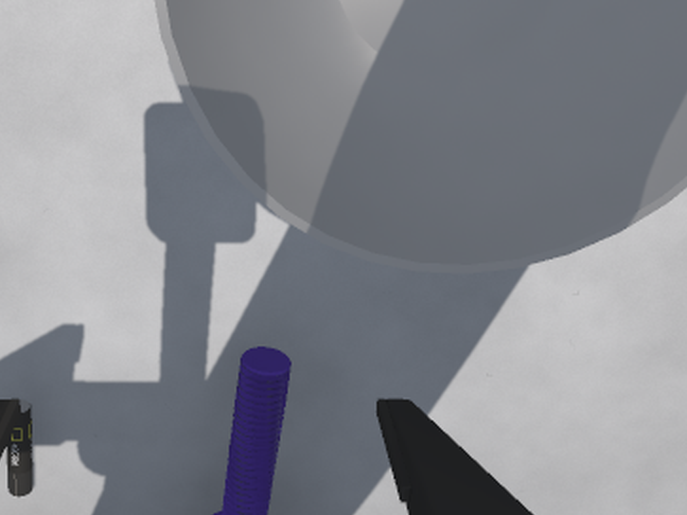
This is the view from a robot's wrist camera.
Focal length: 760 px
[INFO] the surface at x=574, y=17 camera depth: 25.8 cm.
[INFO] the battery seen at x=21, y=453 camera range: 30.2 cm.
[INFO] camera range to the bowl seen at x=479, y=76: 26.3 cm.
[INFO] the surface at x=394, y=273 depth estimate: 29.6 cm.
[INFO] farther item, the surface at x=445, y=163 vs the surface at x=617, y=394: The surface at x=617, y=394.
